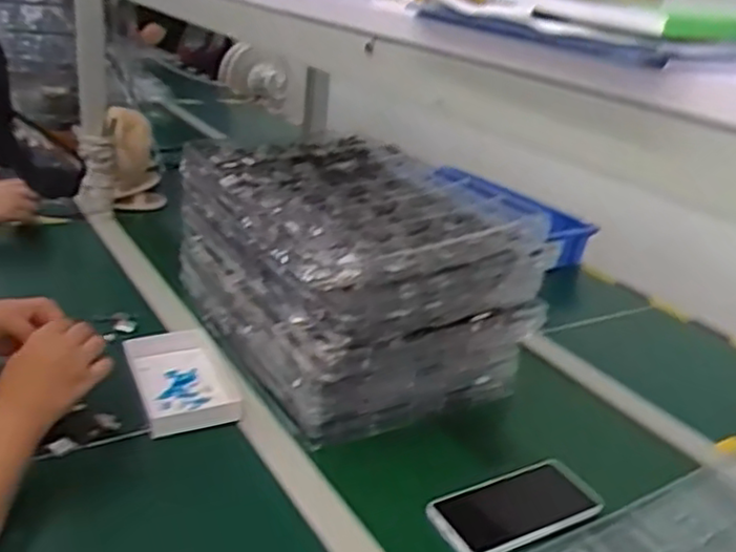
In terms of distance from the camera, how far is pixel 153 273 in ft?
3.551

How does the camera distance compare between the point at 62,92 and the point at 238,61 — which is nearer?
the point at 62,92

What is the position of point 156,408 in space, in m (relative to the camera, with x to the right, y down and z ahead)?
(-0.230, 0.145, 0.801)

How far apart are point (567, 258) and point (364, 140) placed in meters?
0.451

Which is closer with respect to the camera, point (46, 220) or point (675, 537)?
point (675, 537)

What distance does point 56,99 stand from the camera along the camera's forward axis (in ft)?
5.095

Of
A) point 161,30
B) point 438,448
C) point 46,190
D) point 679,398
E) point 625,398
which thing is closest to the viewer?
point 46,190

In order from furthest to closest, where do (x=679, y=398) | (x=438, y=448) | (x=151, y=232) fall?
(x=151, y=232), (x=679, y=398), (x=438, y=448)

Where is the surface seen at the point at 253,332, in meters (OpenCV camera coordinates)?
(-0.138, 0.068, 0.885)

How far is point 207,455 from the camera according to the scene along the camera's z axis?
74.9 cm

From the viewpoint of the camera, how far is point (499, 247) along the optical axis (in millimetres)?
822

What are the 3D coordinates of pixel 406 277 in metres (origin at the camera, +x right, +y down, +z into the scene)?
(0.040, 0.002, 0.765)

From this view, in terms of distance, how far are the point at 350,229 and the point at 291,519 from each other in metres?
0.326

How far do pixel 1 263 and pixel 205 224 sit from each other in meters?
0.352

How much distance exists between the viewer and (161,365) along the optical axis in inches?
34.52

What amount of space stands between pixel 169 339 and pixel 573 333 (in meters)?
0.610

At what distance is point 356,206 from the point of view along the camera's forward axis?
0.875 metres

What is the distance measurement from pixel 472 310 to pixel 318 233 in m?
0.201

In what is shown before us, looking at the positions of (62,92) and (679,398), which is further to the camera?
(62,92)

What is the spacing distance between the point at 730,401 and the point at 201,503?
0.796 meters

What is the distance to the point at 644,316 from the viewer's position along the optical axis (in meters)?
1.152

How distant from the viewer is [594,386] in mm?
898

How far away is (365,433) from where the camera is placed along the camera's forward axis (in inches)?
31.71
